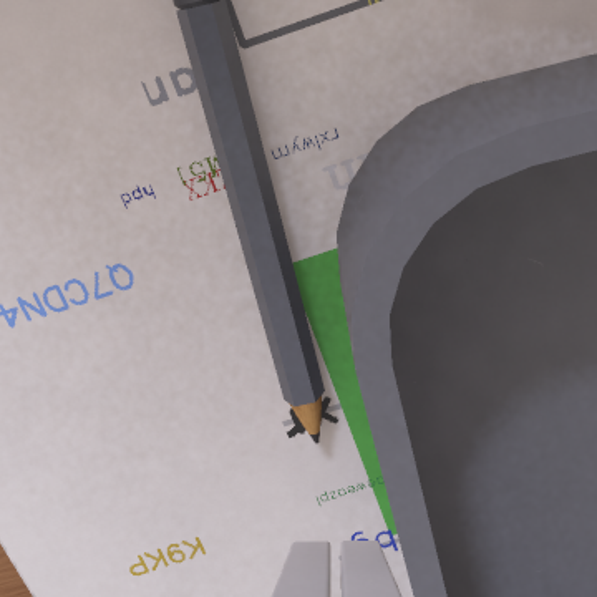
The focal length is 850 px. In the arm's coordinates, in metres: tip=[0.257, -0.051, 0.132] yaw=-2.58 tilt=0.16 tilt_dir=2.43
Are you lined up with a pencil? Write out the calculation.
Pencil: pixel (252, 203)
Spot straight below the gripper: (306, 224)
Offset right in the image ≈ -0.012 m
Offset up in the image ≈ 0.009 m
Image right, in the arm's axes = (cos(yaw), sin(yaw)) = (cos(-2.58), sin(-2.58)) = (-0.846, -0.533)
Image up, in the arm's axes = (-sin(yaw), cos(yaw)) = (0.533, -0.846)
Move = offset right · image right + offset up · image up = -0.012 · (-0.846, -0.533) + 0.009 · (0.533, -0.846) = (0.015, -0.001) m
New position = tip + move = (0.257, -0.051) + (0.015, -0.001) = (0.272, -0.052) m
Length of the move = √(0.015² + (-0.001)²) = 0.015 m
Lined up (within 0.02 m)? 0.015 < 0.02, so yes
